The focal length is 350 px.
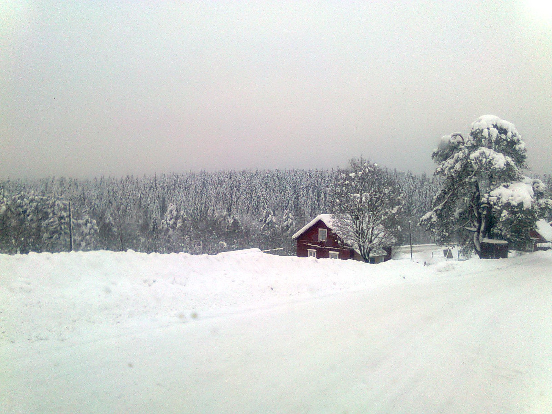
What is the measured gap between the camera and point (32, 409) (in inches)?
158

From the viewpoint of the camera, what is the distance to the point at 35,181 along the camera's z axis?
31.1 meters

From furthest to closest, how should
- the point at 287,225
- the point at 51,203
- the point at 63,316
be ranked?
the point at 287,225, the point at 51,203, the point at 63,316

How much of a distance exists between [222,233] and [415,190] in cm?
3703

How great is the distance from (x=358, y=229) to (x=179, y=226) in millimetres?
47018

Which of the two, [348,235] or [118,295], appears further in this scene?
[348,235]

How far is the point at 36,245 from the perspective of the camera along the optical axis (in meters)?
37.5

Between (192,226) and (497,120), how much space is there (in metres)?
54.1

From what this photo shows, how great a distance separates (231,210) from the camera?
7219cm

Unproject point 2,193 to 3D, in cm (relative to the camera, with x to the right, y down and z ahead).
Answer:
(-2272, -111, 2886)

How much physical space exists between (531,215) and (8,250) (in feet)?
147

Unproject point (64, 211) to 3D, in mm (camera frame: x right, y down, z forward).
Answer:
(-23914, 527, 39250)

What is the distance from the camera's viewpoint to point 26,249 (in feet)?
121

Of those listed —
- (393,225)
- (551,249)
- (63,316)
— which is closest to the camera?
(63,316)

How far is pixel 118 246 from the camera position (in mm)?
54906

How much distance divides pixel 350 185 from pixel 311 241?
13.5 meters

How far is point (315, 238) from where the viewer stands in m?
36.0

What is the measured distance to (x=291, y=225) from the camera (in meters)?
64.2

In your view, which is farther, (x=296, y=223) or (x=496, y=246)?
(x=296, y=223)

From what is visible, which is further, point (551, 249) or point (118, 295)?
point (551, 249)

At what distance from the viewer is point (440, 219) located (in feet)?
89.3

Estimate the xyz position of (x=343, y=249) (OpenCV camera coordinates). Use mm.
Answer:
(6403, 4033, 33094)

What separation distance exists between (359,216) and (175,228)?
48065 millimetres
